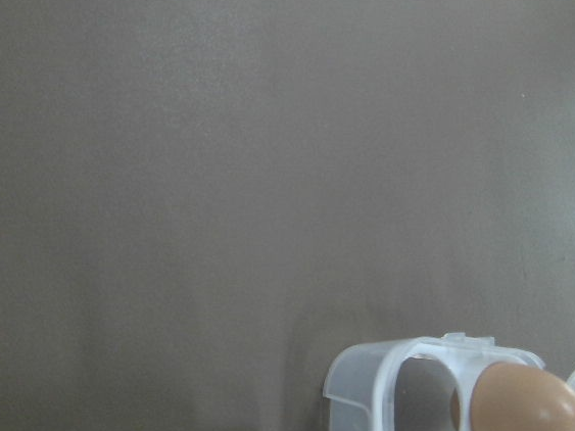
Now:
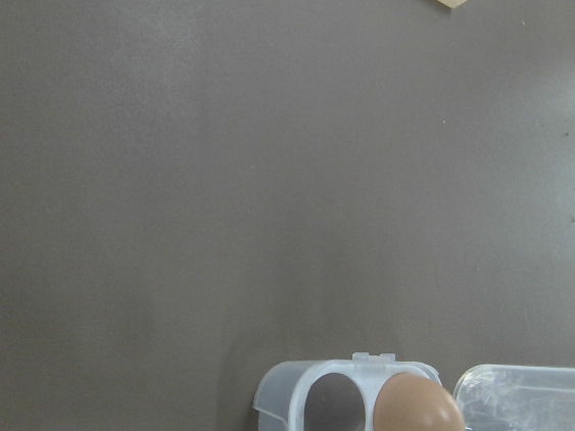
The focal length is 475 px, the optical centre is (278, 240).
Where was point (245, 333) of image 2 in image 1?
[313, 307]
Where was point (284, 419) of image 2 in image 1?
[366, 406]
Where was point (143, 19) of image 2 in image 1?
out of view
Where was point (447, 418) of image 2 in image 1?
[571, 414]
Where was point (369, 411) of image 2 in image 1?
[465, 405]
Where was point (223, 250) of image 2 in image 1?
[288, 210]
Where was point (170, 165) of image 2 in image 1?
[230, 109]
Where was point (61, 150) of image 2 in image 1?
[110, 79]
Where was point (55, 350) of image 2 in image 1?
[96, 308]
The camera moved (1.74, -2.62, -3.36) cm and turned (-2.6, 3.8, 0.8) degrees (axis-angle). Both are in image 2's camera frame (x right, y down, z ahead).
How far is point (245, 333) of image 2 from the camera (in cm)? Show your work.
Same point in image 1: (313, 307)
Lens distortion: small
With the camera's turn undone = (313, 307) rotated by (2.6, -3.8, -0.8) degrees = (282, 285)
Shift in y = 285 - 333 = -48 px
Pixels from centre = 285 - 240 = 45 px
Depth = (focal length · move down - pixels from centre · move ahead) / shift = (475 · (-2.62) - 45 · (-3.36)) / (-48) = (-1244.5 - (-151.2)) / (-48) = -1093.3 / (-48) = 22.8 cm
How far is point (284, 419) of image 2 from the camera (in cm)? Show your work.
Same point in image 1: (366, 406)
Lens distortion: small
With the camera's turn undone = (366, 406) rotated by (2.6, -3.8, -0.8) degrees = (335, 380)
Shift in x = 335 - 284 = 51 px
Pixels from centre = 335 - 278 = 57 px
Depth = (focal length · move right - pixels from centre · move ahead) / shift = (475 · 1.74 - 57 · (-3.36)) / 51 = (826.5 - (-191.52)) / 51 = 1018.02 / 51 = 20.0 cm
